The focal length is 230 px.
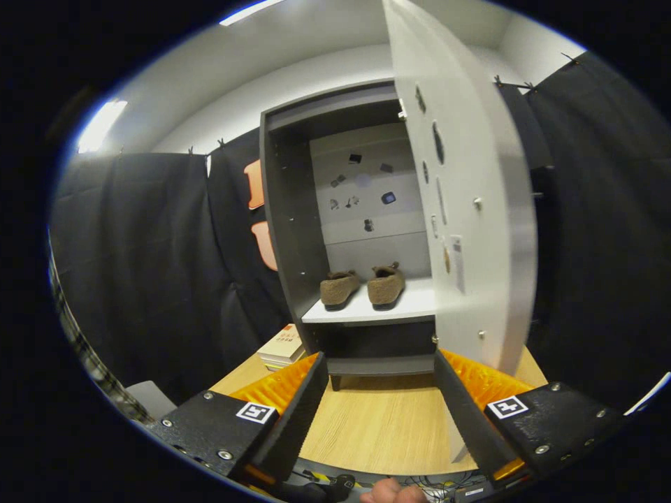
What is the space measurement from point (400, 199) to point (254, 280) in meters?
0.855

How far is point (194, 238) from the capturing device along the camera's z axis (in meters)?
1.135

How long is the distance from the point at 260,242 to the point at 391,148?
2.512ft

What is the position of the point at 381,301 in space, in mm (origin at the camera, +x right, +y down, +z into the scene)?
(106, 134, 515)

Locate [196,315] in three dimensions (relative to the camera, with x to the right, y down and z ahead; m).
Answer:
(-0.799, 0.385, 1.061)

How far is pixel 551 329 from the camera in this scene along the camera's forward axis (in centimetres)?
60.7

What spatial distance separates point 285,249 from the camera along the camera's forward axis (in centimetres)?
56.3

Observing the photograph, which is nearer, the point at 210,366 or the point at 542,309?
the point at 542,309

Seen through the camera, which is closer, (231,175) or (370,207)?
(370,207)

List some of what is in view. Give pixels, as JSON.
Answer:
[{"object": "black cloth wall", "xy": [154, 266]}, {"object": "white cabinet door", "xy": [474, 202]}]

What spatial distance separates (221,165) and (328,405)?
145.7cm

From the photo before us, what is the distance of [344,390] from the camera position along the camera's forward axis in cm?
56.2

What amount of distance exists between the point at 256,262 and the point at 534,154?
1432 millimetres

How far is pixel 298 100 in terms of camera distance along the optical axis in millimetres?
489

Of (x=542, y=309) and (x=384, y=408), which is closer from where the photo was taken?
(x=384, y=408)

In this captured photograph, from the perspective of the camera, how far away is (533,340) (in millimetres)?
675

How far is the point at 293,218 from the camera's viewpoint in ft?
2.020

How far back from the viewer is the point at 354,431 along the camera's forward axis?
1.265 feet
